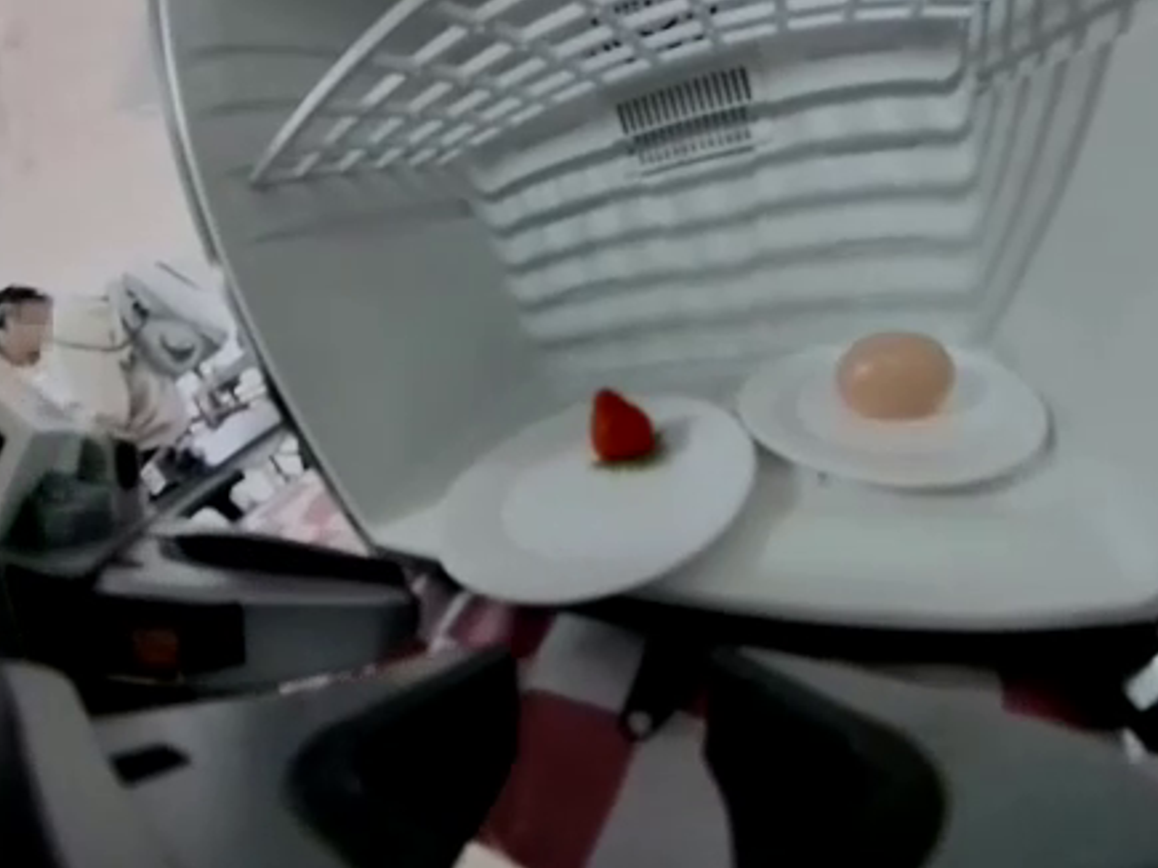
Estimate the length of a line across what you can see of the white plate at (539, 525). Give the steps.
Real span ≈ 15.0 cm
Edges: (448, 566), (745, 434)
Apparent span = √((745 − 448)² + (566 − 434)²) = 325 px
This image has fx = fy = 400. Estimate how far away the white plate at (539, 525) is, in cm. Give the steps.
Depth = focal length × real span ÷ apparent span = 400 × 15.0 ÷ 325 = 18.5 cm
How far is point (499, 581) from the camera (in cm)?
15.4
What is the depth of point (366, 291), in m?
0.212
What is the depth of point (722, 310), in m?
0.273
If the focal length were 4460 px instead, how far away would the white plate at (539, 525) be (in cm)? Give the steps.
Depth = focal length × real span ÷ apparent span = 4460 × 15.0 ÷ 325 = 205.8 cm
